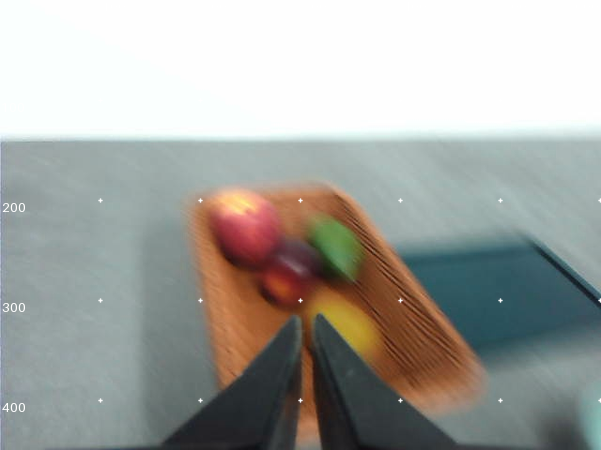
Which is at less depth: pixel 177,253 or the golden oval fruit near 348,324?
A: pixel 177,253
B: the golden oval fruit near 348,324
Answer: B: the golden oval fruit near 348,324
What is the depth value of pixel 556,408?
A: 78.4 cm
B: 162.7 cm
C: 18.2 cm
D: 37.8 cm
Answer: D: 37.8 cm
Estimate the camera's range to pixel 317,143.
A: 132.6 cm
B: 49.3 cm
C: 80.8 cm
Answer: C: 80.8 cm
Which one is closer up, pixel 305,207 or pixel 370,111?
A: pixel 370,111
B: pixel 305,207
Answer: B: pixel 305,207
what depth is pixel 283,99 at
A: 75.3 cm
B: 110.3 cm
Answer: A: 75.3 cm
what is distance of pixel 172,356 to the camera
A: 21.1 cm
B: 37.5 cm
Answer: B: 37.5 cm
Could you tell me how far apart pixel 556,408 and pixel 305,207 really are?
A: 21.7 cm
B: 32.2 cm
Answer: B: 32.2 cm
